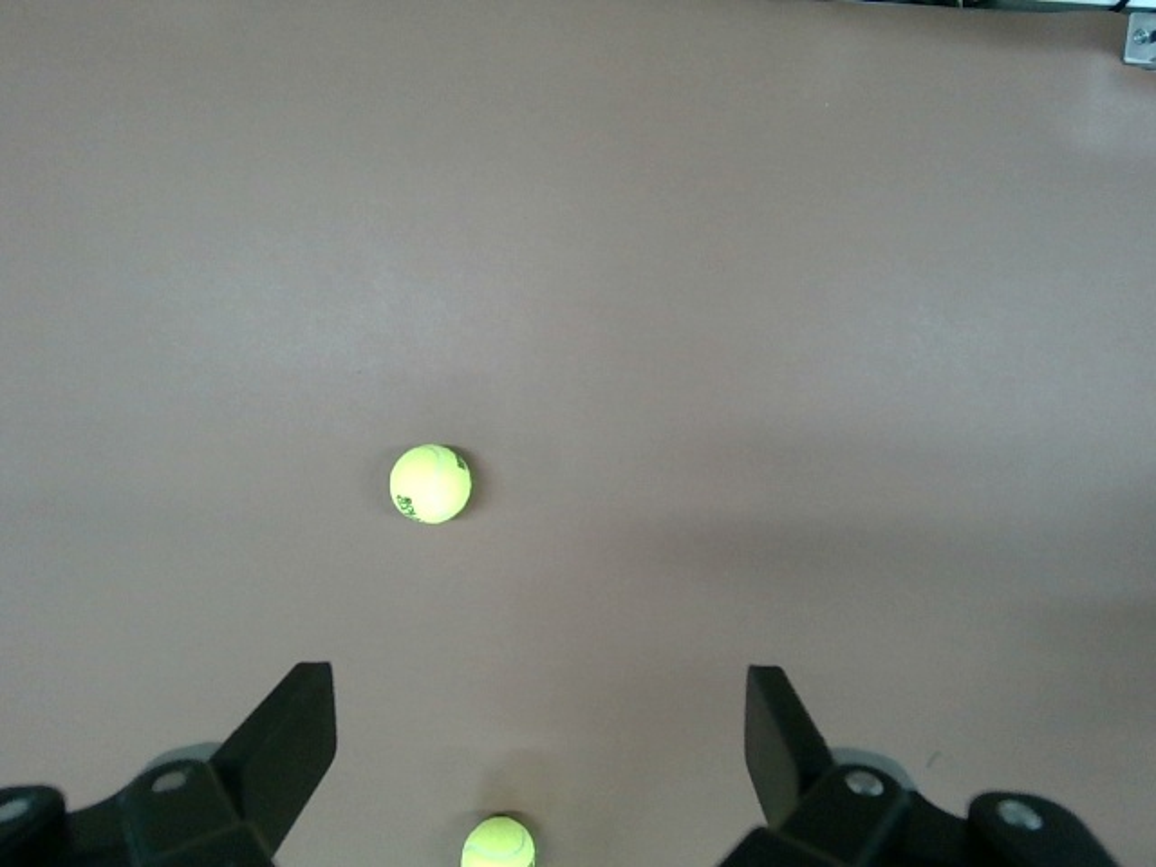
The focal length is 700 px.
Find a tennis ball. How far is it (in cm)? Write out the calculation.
Location: (430, 483)
Endpoints: (391, 484), (470, 484)
Size in the image = 470 - 391 = 79 px
Actual size: about 6.6 cm
Depth = focal length * actual size / size in the image = 700 * 6.6 / 79 = 58.5 cm
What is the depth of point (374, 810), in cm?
67.4
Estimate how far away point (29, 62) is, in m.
0.60
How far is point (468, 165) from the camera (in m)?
0.61
